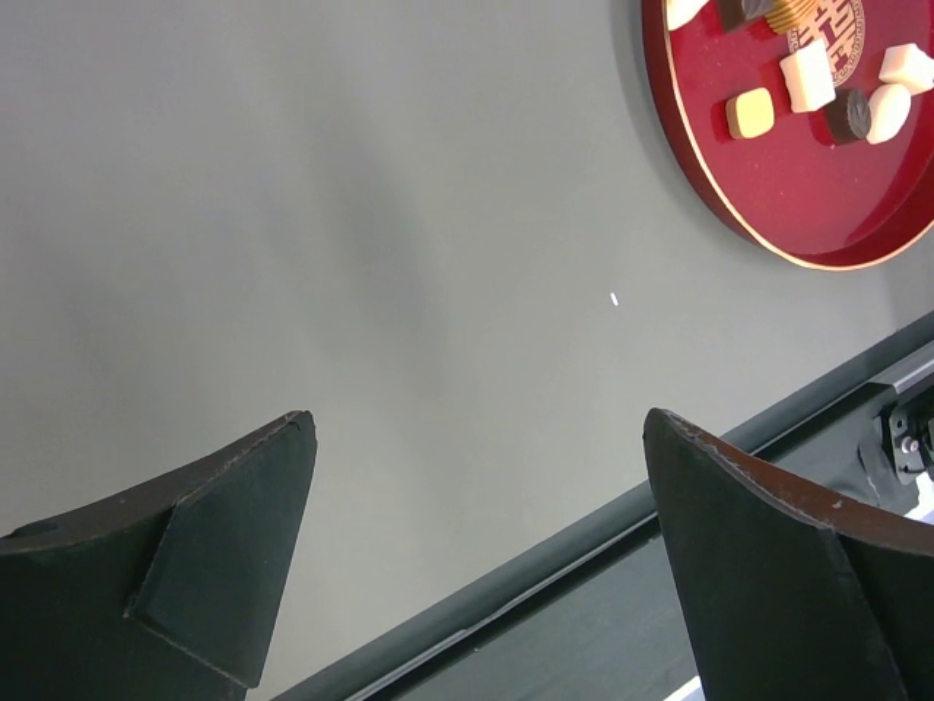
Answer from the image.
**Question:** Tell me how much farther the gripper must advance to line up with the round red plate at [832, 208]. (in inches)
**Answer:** approx. 9.6 in

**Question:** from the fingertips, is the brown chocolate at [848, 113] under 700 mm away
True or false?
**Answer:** true

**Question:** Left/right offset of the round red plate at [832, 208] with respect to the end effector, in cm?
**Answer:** right 24.1 cm

